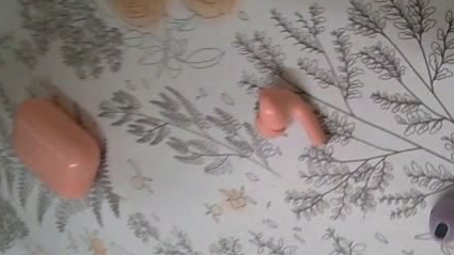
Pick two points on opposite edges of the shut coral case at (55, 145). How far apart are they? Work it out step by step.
True size ~ 5.9 cm
Endpoints: (16, 110), (94, 181)
Size in the image = sqrt((94 - 16)**2 + (181 - 110)**2) = 105 px
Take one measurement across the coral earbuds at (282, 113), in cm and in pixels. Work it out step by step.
True size ~ 2.4 cm
Endpoints: (258, 109), (319, 120)
Size in the image = sqrt((319 - 258)**2 + (120 - 109)**2) = 62 px
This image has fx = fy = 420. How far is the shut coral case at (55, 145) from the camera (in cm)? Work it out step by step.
Distance from the camera = focal length * true size / size in the image = 420 * 5.9 / 105 = 23.6 cm
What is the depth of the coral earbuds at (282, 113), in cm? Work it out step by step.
Distance from the camera = focal length * true size / size in the image = 420 * 2.4 / 62 = 16.3 cm
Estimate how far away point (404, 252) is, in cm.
16.5
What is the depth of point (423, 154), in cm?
15.1
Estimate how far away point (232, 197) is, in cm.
19.9
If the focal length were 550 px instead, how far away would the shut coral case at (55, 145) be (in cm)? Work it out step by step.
Distance from the camera = focal length * true size / size in the image = 550 * 5.9 / 105 = 30.9 cm
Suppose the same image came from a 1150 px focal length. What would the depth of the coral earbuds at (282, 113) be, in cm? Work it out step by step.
Distance from the camera = focal length * true size / size in the image = 1150 * 2.4 / 62 = 44.5 cm
